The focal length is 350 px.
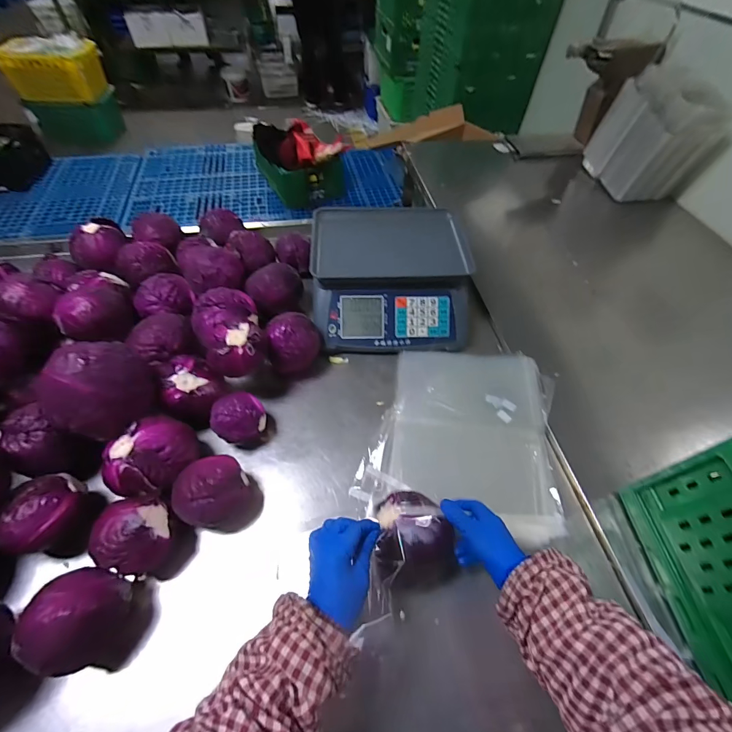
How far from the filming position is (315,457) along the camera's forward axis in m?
0.62

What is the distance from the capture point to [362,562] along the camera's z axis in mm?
389

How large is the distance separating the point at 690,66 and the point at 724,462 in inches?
52.52

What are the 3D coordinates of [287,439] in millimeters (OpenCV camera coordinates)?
(-143, 134, 646)

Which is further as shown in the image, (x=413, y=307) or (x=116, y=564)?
(x=413, y=307)

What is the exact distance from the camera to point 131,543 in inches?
17.84

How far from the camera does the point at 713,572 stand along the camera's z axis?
1.427ft

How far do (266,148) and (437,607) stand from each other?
8.155 feet

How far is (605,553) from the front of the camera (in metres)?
0.55

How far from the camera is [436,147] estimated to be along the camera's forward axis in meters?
1.74

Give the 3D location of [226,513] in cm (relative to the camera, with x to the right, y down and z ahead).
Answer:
(-20.4, 21.5, 51.5)

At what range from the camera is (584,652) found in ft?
1.01

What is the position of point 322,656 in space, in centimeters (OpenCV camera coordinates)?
(-3.8, 25.5, 30.9)

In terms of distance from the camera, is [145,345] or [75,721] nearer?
[75,721]

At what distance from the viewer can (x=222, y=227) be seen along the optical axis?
861mm

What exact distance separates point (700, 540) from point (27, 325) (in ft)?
3.48

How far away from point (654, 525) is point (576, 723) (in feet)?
1.08

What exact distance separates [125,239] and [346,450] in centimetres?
73.4

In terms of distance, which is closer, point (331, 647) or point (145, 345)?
point (331, 647)

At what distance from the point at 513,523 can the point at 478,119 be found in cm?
199.7

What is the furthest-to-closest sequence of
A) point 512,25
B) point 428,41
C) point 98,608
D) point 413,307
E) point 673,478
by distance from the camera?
point 428,41 > point 512,25 > point 413,307 > point 673,478 > point 98,608

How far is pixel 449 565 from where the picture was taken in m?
0.52

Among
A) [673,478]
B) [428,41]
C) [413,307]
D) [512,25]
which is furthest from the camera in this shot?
[428,41]
